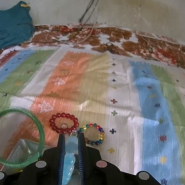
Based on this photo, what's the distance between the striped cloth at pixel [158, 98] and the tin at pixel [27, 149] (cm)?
41.5
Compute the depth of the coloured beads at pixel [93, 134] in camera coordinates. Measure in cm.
31.3
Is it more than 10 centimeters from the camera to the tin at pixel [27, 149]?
yes
